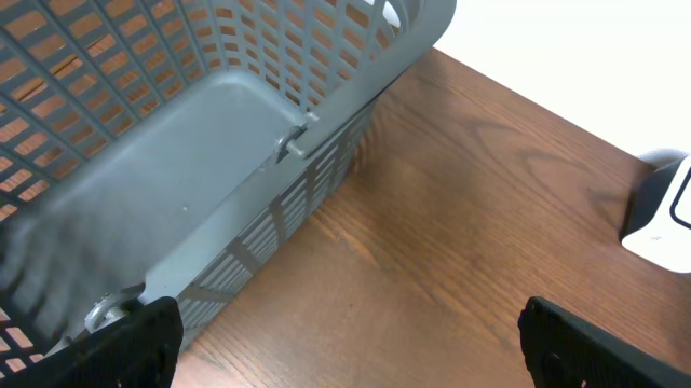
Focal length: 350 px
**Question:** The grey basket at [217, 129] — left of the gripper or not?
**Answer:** yes

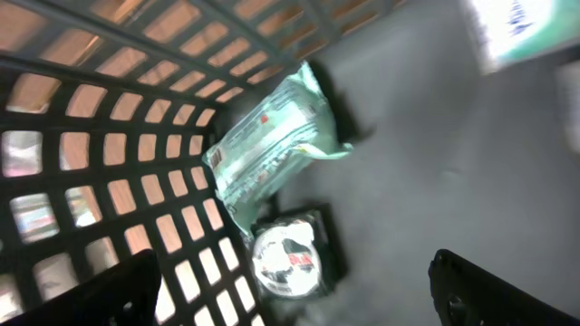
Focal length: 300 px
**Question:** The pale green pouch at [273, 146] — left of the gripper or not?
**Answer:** yes

